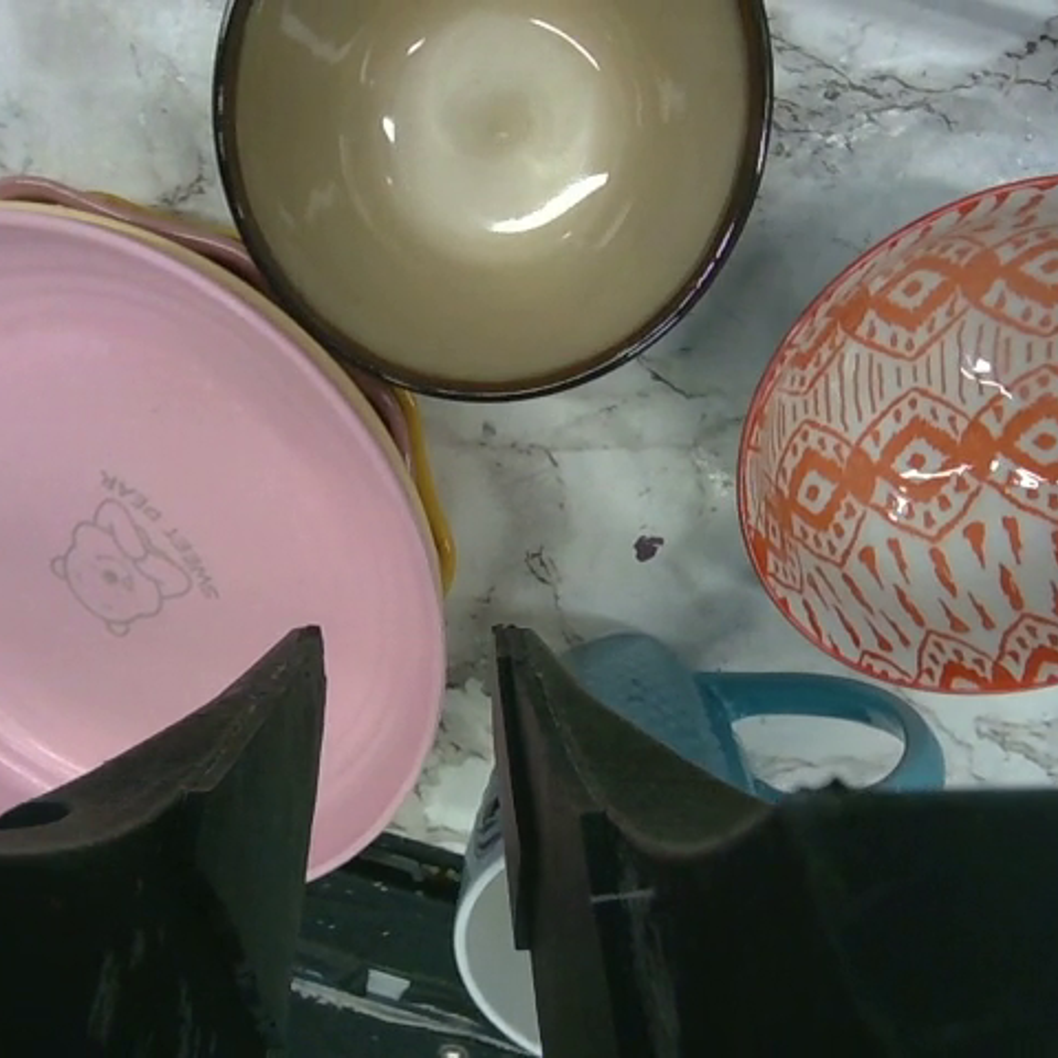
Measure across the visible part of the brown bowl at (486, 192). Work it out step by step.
True size ≈ 10.9 cm
Edges: (230, 199), (752, 199)
Size in pixels = 752 - 230 = 522 px
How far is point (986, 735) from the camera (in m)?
0.275
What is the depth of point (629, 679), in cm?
24.8
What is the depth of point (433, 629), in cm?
20.3
